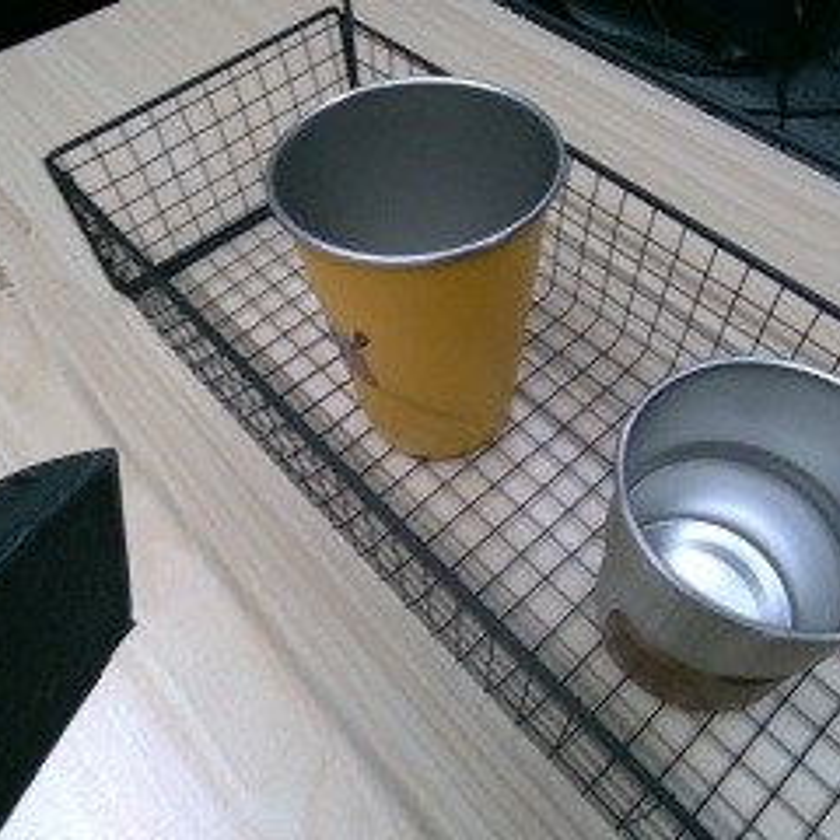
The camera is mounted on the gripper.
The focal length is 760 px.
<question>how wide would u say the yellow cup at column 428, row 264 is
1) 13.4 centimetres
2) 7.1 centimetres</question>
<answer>2</answer>
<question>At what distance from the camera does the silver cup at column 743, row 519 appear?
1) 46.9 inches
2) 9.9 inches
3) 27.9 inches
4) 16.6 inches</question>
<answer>2</answer>
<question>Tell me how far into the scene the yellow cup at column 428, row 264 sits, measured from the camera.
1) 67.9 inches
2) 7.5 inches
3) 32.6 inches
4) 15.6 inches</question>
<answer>2</answer>
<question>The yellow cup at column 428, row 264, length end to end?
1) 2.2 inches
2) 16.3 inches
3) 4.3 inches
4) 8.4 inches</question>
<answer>3</answer>
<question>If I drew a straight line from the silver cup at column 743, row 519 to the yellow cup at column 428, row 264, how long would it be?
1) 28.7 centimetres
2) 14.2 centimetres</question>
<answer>2</answer>
